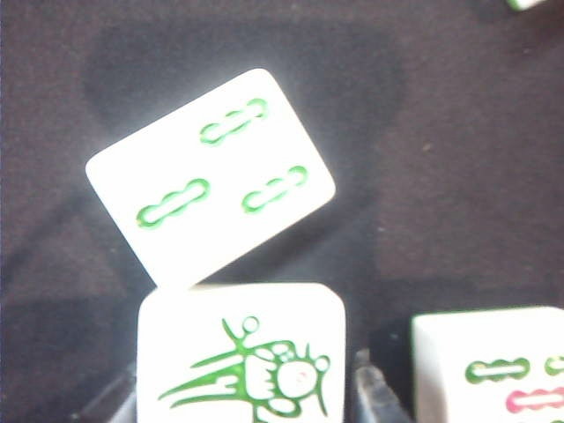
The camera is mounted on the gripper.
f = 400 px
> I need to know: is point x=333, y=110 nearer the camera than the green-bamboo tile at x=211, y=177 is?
No.
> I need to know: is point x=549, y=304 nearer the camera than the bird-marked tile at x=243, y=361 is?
No.
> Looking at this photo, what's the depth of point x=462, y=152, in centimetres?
~11.5 centimetres.
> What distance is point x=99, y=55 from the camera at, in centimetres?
~10.2 centimetres.
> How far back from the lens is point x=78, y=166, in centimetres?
~10.1 centimetres.
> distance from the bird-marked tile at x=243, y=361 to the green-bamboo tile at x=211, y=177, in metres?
~0.039 metres.
